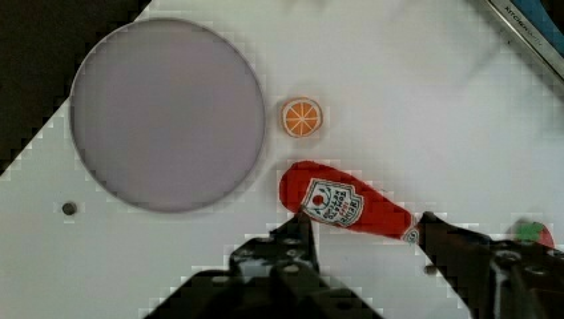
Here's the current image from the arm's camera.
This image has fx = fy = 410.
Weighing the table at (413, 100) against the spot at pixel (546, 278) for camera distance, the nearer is the spot at pixel (546, 278).
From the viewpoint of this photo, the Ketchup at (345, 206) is 510 mm away.
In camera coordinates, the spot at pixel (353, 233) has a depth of 553 mm.
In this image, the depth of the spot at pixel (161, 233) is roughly 548 mm.
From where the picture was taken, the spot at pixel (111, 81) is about 507 mm away.
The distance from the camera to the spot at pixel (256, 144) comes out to 536 mm.
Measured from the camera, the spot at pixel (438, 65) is 559 mm away.
